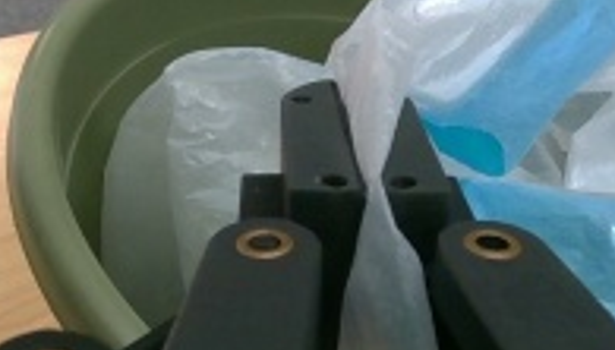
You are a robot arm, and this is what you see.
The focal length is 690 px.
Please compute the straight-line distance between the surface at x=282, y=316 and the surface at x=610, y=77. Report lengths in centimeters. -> 15.2 centimeters
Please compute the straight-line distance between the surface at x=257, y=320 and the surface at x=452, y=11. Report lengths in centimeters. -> 11.2 centimeters
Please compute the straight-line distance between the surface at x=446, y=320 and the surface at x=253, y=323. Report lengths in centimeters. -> 2.1 centimeters
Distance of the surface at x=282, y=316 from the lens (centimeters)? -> 6.5 centimeters
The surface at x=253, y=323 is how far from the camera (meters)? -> 0.065 meters
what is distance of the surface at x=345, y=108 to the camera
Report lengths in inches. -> 4.6 inches
